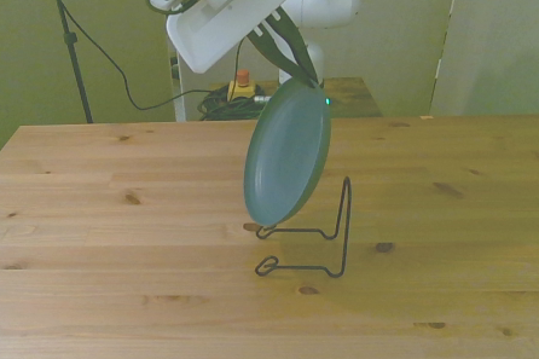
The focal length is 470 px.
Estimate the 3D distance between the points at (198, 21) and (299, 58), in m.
0.125
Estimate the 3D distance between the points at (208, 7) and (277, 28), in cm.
8.3
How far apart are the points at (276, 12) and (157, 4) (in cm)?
13.5
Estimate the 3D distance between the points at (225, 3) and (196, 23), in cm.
3.9
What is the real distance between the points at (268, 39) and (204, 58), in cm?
7.8
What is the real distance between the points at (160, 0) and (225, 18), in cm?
7.5
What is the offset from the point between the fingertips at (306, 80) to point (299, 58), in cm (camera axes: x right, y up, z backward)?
-1.1, 2.3, 1.8
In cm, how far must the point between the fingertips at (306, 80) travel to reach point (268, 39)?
7.0
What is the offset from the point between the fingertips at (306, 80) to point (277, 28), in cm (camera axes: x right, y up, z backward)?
-3.8, 5.5, 2.8
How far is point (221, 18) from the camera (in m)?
0.526
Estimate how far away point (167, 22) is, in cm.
51.2
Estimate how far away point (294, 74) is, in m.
0.557
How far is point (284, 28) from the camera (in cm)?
54.4
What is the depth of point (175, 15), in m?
0.513
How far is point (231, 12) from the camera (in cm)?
52.6
